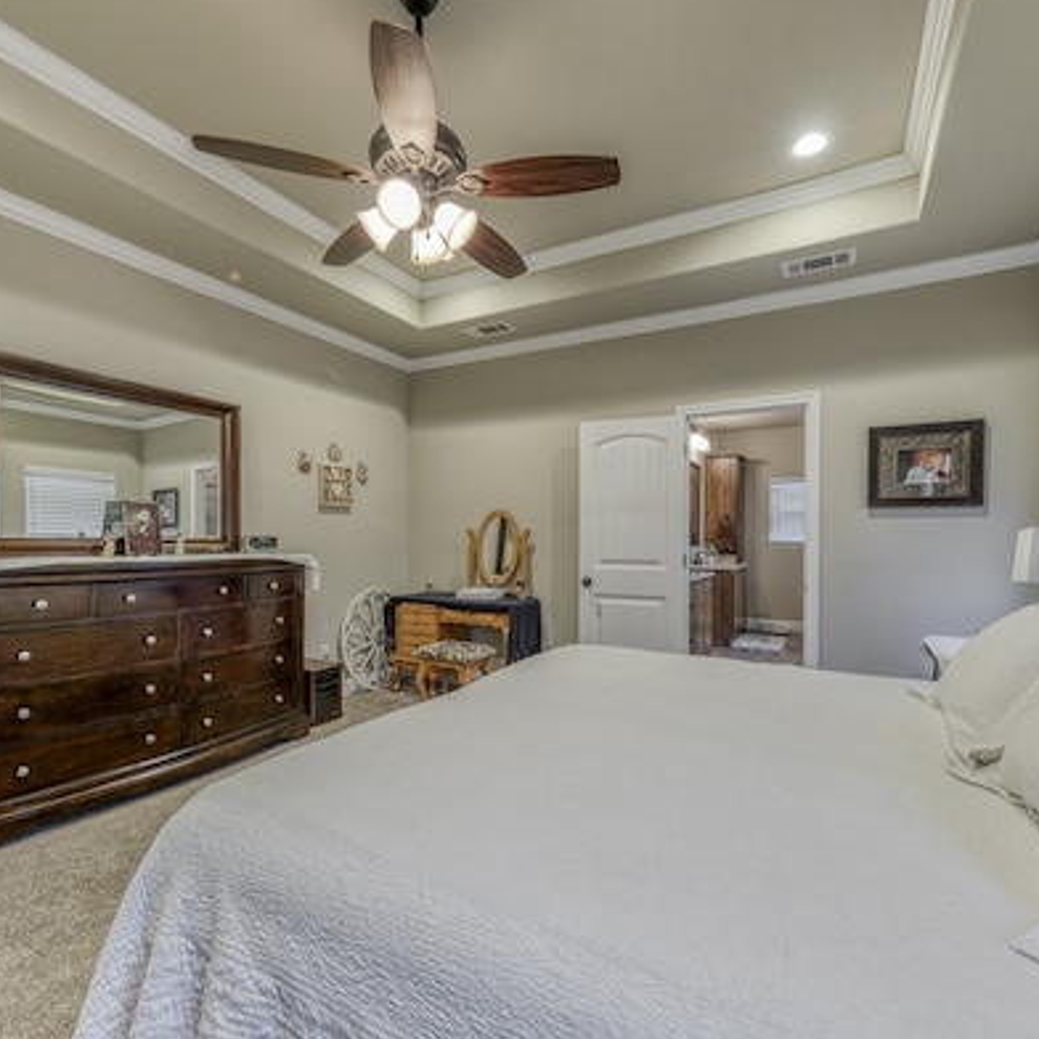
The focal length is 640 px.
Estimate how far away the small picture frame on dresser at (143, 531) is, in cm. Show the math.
Endpoints: (143, 501), (143, 556)
Physical span ~ 28.0 cm
Apparent span = 556 - 501 = 55 px
Distance from the camera = focal length * physical span / apparent span = 640 * 28.0 / 55 = 325.8 cm
